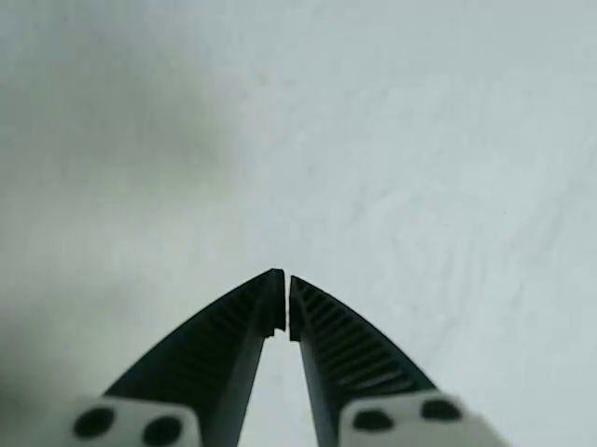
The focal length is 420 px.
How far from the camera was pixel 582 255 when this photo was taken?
21.8 centimetres

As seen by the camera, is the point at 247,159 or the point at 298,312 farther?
the point at 247,159

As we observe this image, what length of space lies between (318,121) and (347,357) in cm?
12.1

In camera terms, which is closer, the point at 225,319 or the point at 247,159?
the point at 225,319

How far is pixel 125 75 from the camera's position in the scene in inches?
6.78

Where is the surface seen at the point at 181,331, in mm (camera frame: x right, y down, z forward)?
(-30, 26, 101)

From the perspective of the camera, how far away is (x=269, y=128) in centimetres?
18.4

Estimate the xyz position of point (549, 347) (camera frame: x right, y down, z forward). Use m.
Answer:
(0.125, 0.064, 0.218)

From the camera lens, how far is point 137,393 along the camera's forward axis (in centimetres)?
8.1

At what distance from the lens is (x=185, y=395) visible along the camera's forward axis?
81 millimetres

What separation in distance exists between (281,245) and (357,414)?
117mm

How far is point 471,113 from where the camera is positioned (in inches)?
7.96

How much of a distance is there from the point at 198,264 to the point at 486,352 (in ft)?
0.48

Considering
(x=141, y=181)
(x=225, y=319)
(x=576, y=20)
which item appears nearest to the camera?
(x=225, y=319)

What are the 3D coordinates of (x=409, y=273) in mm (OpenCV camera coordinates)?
(48, 24, 200)

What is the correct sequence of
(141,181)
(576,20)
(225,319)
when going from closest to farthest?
(225,319) → (141,181) → (576,20)

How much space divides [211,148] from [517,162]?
0.15 m

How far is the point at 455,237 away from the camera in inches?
8.04

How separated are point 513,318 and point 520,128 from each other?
0.10 meters

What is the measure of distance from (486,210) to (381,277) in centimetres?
6.2

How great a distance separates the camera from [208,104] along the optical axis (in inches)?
7.06

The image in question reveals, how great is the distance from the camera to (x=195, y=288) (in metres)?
0.18

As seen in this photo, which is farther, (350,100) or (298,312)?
(350,100)
